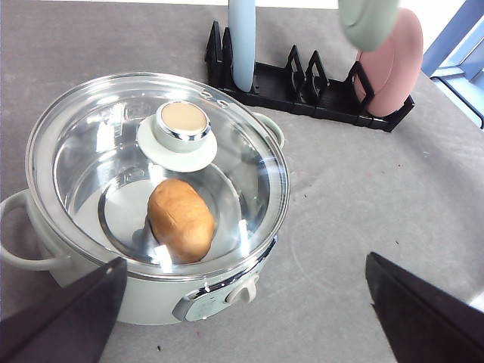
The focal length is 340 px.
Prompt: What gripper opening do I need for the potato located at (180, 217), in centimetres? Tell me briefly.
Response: The true width of the potato located at (180, 217) is 8.3 centimetres.

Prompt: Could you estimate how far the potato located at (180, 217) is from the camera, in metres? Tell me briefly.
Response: The estimated depth of the potato located at (180, 217) from the camera is 0.338 metres.

